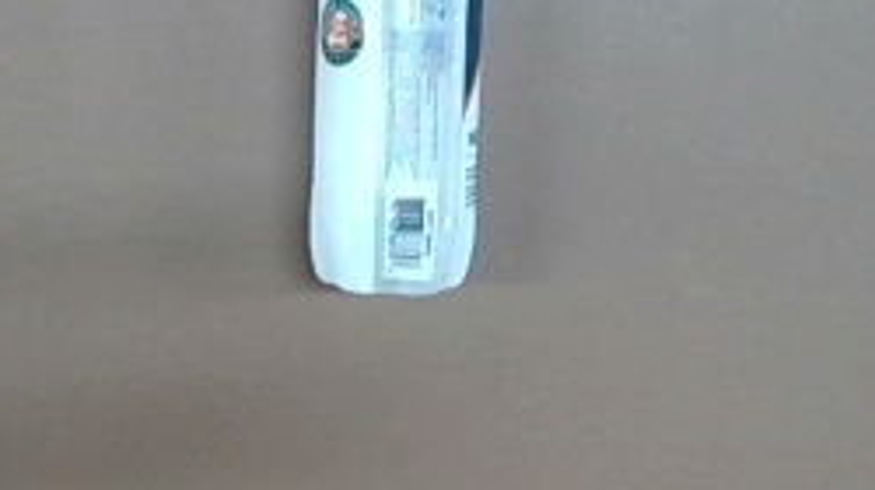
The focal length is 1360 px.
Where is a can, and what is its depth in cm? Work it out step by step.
Pixel: (400, 50)
Opposite edges: (317, 48), (478, 55)
Size in pixels = sqrt((478 - 317)**2 + (55 - 48)**2) = 161 px
Real size ~ 7.1 cm
Depth = focal length * real size / size in pixels = 1360 * 7.1 / 161 = 60.0 cm
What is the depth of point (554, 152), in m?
0.66
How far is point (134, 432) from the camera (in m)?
0.68
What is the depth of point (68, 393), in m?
0.68
